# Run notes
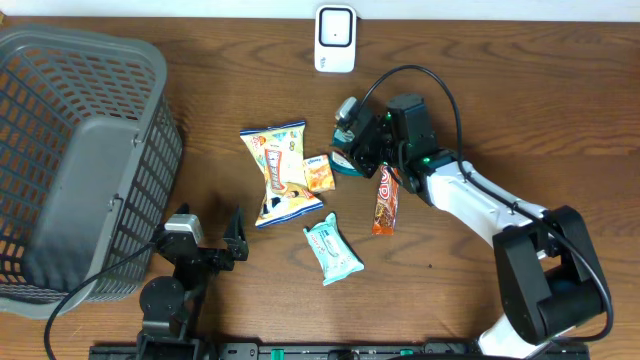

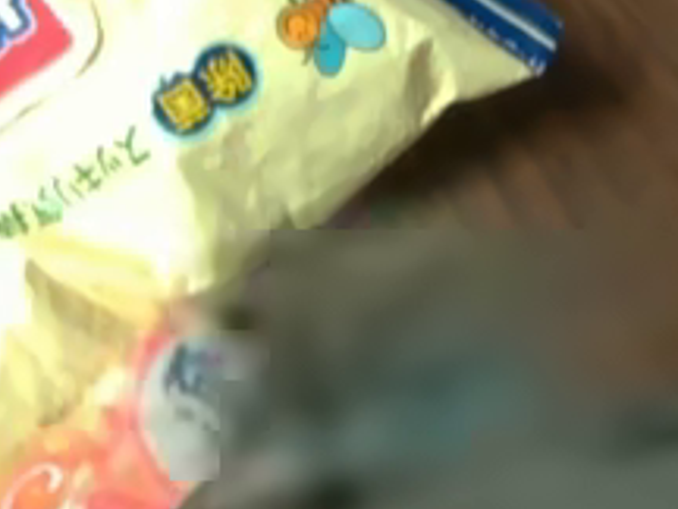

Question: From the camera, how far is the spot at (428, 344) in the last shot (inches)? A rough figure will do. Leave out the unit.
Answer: 8

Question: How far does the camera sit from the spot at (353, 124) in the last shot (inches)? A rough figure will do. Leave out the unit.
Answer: 7

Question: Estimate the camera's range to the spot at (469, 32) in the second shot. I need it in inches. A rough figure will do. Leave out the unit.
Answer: 7

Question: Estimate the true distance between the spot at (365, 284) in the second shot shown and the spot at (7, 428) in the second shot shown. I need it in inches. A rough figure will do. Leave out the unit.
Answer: 3

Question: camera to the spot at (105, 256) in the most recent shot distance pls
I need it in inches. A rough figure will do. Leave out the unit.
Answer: 7

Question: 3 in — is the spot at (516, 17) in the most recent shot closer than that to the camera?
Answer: Nope.

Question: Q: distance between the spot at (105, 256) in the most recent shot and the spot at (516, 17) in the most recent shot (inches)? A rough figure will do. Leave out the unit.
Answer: 3

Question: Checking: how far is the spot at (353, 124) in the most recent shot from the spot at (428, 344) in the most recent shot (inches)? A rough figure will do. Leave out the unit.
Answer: 2

